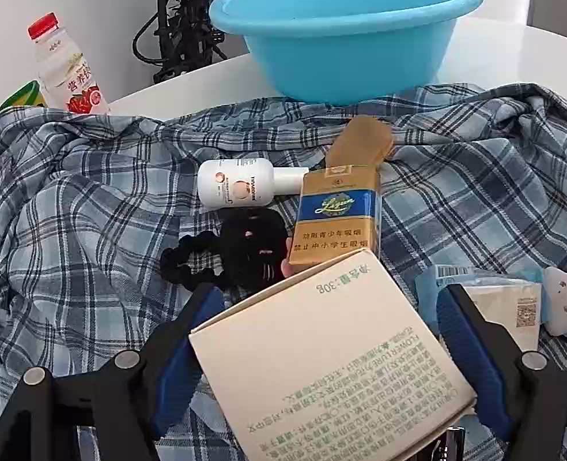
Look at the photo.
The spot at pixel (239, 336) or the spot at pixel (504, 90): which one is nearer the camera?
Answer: the spot at pixel (239, 336)
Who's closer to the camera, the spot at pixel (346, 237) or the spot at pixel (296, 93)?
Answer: That's the spot at pixel (346, 237).
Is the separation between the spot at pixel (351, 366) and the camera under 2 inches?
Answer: No
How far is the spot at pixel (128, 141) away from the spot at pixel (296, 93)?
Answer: About 7.5 inches apart.
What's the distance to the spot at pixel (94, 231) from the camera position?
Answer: 9.6 inches.
